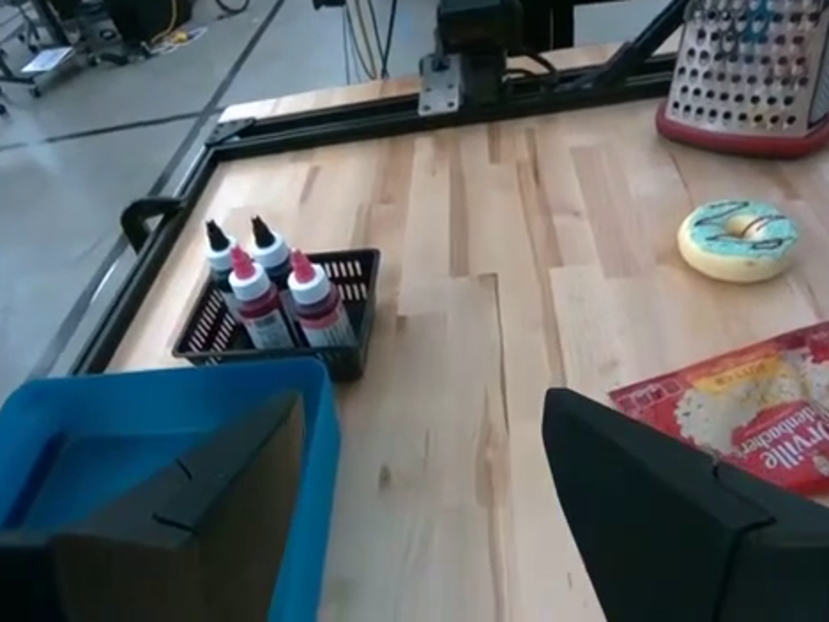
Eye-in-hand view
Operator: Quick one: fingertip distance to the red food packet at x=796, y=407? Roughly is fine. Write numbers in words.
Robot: Thirty-four centimetres.
